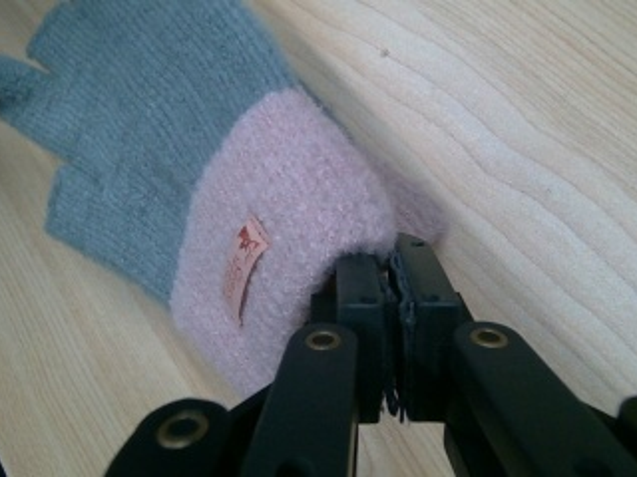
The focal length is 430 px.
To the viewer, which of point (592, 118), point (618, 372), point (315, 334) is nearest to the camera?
point (315, 334)

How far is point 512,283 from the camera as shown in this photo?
156 millimetres

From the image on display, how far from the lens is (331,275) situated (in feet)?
0.31

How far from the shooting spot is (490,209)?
164 millimetres

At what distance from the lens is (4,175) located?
218 millimetres

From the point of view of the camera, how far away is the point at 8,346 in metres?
0.20

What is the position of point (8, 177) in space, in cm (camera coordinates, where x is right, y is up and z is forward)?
(-15.0, 2.9, 21.7)

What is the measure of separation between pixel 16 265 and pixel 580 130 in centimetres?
25.0

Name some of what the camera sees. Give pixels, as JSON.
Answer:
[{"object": "small orange tag", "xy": [245, 259]}]

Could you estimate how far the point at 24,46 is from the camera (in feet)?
0.77

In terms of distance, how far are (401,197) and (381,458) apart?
0.317 feet

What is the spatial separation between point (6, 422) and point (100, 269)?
0.237ft

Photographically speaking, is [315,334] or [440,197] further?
[440,197]

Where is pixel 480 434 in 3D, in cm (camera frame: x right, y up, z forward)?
(2.4, -2.9, 6.2)

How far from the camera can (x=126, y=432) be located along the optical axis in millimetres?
174

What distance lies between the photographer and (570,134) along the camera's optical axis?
16.5 cm

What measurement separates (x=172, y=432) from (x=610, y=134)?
0.594ft

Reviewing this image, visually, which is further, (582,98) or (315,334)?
(582,98)
